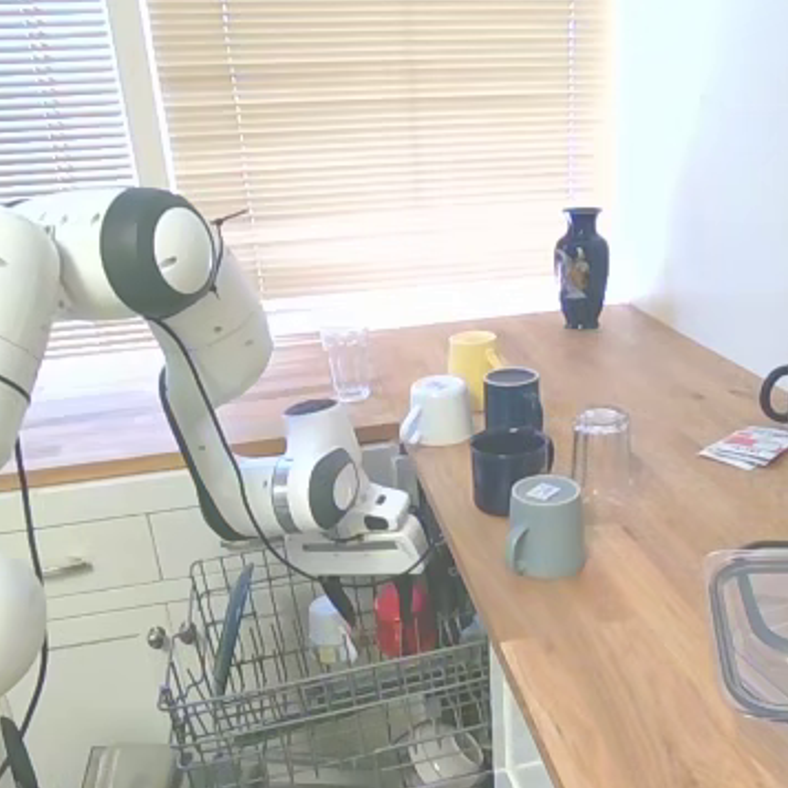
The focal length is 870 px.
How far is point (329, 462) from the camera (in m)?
1.013
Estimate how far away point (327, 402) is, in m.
1.071
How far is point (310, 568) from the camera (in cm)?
119.5
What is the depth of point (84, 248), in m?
0.675
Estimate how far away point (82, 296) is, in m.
0.699
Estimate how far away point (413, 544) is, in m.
1.127
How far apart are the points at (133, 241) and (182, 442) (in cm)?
34.0
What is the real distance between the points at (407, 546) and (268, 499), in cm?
20.8
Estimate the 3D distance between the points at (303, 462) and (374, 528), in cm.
15.4
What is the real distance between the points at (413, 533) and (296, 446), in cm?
20.5
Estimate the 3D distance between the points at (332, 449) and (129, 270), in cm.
41.2
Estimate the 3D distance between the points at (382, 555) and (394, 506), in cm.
7.5
